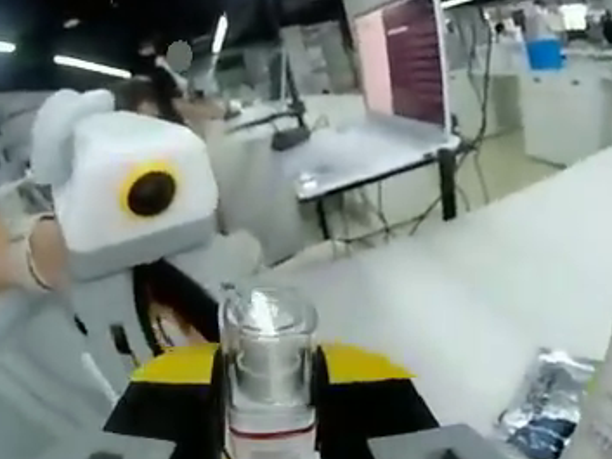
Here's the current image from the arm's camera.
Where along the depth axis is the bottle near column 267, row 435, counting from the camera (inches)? 3.6 in
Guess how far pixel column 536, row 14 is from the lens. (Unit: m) 3.490 m
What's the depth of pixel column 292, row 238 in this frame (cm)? 177.4 cm
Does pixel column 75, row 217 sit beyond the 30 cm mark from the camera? No
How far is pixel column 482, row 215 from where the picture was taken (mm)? 568 mm
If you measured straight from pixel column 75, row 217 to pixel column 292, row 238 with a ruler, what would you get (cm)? 164.8 cm
